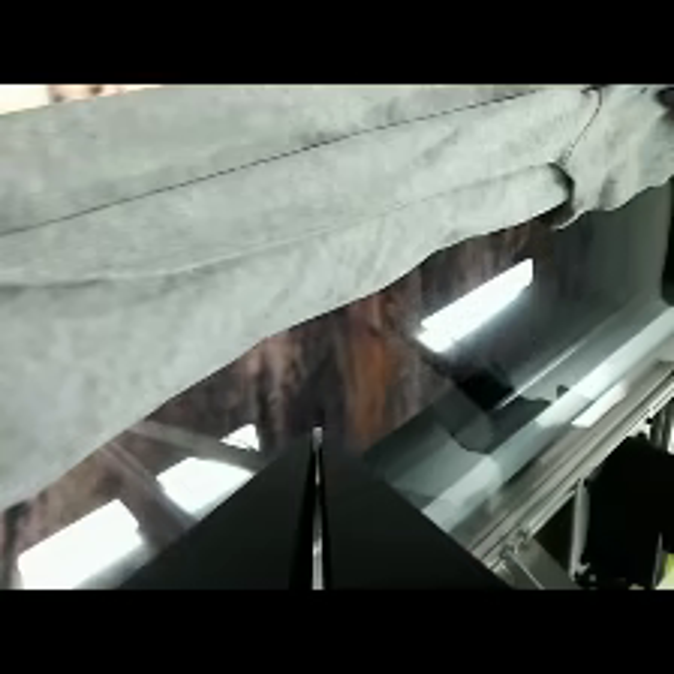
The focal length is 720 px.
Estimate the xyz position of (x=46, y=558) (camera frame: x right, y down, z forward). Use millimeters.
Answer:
(-130, 102, 353)

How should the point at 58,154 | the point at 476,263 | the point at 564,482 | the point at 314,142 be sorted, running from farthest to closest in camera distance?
the point at 564,482
the point at 476,263
the point at 314,142
the point at 58,154

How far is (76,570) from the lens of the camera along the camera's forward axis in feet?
1.201

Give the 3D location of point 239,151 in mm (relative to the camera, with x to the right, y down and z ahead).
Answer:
(-35, -93, 341)

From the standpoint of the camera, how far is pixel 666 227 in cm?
69.9

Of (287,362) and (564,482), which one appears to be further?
(564,482)

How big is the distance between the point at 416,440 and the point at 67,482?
273 mm

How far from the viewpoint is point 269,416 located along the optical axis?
0.421 m

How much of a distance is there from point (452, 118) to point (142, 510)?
289 mm

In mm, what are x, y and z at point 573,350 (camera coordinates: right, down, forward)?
(238, 1, 663)

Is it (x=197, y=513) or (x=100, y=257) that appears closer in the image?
(x=100, y=257)

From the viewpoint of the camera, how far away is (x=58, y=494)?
0.345m

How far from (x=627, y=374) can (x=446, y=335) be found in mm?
330

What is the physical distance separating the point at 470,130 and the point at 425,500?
27.4 centimetres

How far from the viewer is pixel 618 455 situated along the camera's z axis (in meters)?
0.722

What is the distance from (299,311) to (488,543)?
0.336m

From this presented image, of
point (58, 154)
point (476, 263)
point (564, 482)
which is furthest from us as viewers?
point (564, 482)

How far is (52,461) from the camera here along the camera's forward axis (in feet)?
1.045

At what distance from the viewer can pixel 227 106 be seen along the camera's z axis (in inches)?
12.95

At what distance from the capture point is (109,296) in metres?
0.311

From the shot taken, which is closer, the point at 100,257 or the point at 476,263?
the point at 100,257

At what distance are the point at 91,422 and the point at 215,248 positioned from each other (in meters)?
0.099

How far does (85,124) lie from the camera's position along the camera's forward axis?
0.939 feet
